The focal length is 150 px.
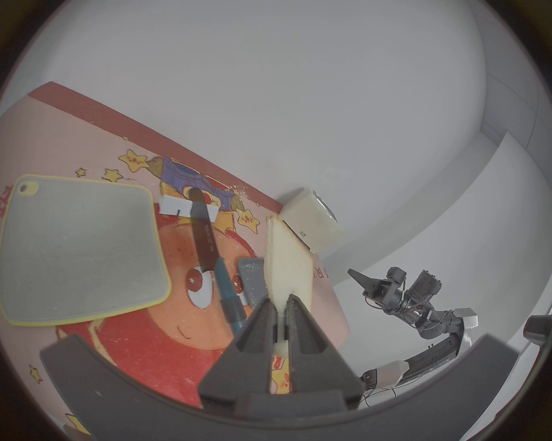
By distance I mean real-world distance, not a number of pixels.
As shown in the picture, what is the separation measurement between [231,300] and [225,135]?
433mm

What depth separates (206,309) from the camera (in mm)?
185

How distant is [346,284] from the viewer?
104.5 cm

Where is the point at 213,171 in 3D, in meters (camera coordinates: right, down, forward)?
(-0.193, -0.152, 0.425)

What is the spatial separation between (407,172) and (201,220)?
118.3cm

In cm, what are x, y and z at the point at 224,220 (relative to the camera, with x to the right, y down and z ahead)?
(-12.0, -0.2, 33.9)

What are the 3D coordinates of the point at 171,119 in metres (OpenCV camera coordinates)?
(-0.285, -0.279, 0.305)

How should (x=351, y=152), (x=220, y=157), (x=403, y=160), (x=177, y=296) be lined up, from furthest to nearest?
1. (x=403, y=160)
2. (x=351, y=152)
3. (x=220, y=157)
4. (x=177, y=296)

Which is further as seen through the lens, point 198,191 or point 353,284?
point 353,284

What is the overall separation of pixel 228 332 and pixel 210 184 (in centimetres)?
34.2

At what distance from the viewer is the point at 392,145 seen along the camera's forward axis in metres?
0.581

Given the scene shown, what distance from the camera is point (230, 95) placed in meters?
0.315

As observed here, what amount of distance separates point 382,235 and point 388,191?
1.468ft

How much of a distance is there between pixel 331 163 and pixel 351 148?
0.357 ft

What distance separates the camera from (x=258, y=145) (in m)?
0.456

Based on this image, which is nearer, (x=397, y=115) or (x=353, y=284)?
(x=397, y=115)

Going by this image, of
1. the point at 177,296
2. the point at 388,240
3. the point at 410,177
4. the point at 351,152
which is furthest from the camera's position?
the point at 388,240

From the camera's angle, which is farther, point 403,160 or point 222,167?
point 403,160

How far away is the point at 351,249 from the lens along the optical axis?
4.309 feet

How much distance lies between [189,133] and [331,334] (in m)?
0.709

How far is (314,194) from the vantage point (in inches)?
21.65

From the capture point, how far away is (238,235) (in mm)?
343

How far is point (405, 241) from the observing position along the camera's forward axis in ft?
3.144
